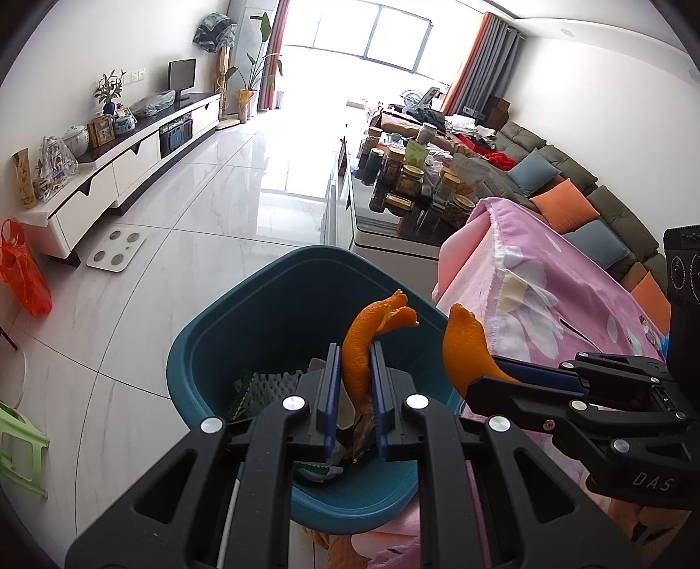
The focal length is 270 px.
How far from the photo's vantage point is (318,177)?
180.5cm

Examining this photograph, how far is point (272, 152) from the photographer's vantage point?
1938 millimetres

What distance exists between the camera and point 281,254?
1.169 meters

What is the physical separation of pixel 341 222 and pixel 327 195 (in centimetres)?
68.8

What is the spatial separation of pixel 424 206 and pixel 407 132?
1.208m

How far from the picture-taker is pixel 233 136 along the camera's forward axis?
80.27 inches

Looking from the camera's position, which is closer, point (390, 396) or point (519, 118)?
point (390, 396)

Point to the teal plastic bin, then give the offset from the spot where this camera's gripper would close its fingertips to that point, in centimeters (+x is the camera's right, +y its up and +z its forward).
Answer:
[210, 332], offset (-10.1, -0.1, 3.7)

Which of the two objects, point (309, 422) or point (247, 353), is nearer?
point (309, 422)

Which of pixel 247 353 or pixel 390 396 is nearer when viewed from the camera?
pixel 390 396

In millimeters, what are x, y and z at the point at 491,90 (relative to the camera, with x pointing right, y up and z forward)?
(1821, 2539, 2556)

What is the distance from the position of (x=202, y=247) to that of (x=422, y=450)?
122.7 cm

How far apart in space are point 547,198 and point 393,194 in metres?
1.409

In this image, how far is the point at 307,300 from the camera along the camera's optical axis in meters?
0.251

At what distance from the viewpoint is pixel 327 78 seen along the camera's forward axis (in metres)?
3.426

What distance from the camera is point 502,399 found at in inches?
3.35

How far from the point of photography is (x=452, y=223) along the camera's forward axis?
38.85 inches

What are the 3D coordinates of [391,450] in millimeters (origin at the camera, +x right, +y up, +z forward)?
(10, -45, 62)
